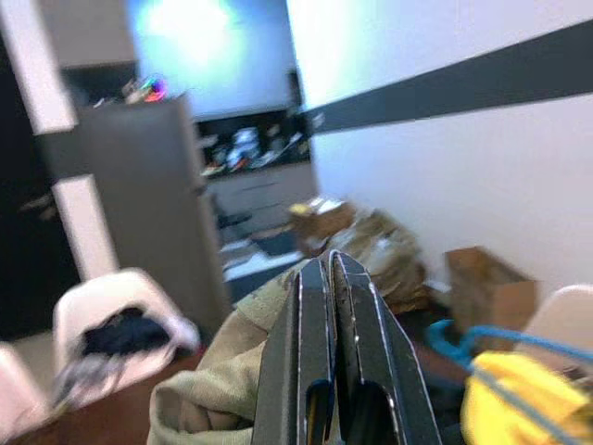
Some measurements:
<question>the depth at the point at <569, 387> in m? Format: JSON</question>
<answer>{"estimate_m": 0.32}</answer>
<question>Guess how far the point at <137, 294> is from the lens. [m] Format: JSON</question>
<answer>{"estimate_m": 1.12}</answer>
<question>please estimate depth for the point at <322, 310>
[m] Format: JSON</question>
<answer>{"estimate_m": 0.08}</answer>
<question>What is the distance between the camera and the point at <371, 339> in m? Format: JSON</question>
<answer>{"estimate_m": 0.07}</answer>
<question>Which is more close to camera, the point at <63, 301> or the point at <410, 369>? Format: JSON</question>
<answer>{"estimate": "point at <410, 369>"}</answer>
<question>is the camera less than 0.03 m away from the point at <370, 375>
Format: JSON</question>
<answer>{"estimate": false}</answer>
